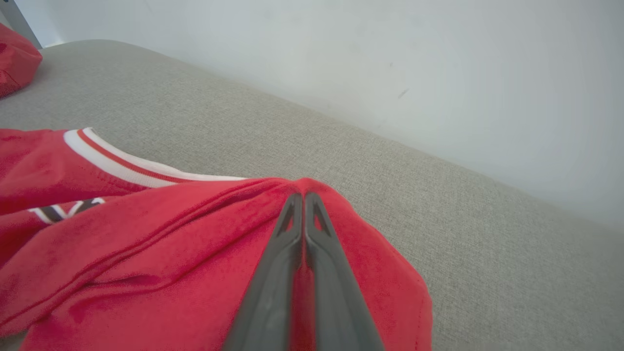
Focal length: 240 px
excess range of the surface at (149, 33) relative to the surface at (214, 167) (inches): 13.3
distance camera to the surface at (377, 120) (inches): 16.7
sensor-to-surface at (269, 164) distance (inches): 8.6
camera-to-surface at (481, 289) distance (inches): 6.0
